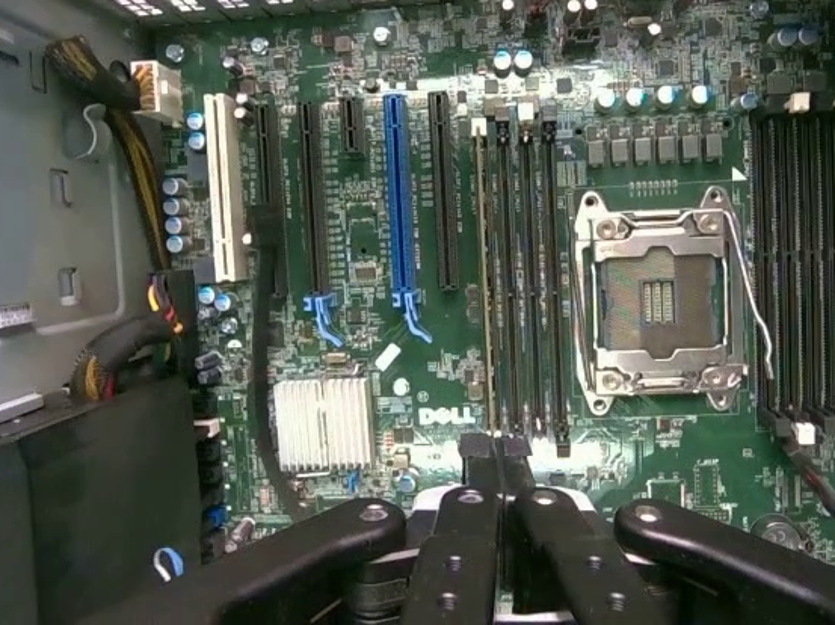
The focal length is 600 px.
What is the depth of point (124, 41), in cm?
27.4
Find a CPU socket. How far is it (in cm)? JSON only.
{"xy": [657, 296], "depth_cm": 27.3}
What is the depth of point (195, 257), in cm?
28.9
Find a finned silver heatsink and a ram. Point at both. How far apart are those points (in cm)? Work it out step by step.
Finned silver heatsink: at (322, 421), depth ≈ 28.2 cm
Ram: at (486, 287), depth ≈ 27.7 cm
Difference across the image ≈ 10.1 cm
Depth difference = 28.2 - 27.7 = 0.5 cm
Distance = √(difference across the image² + depth difference²) = √(10.1² + 0.5²) = 10.1 cm
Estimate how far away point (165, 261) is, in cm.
28.6
